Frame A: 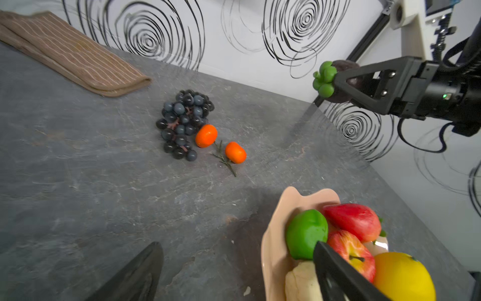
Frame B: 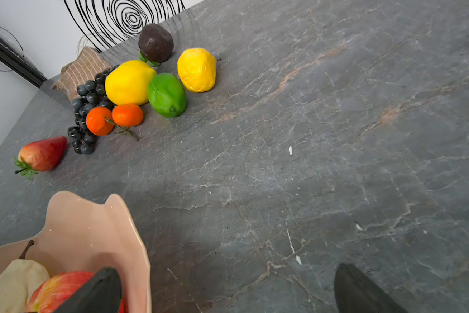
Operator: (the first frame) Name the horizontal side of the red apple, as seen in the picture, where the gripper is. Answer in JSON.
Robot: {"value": "left"}
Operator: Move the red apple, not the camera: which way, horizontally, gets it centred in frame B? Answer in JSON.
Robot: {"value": "right"}
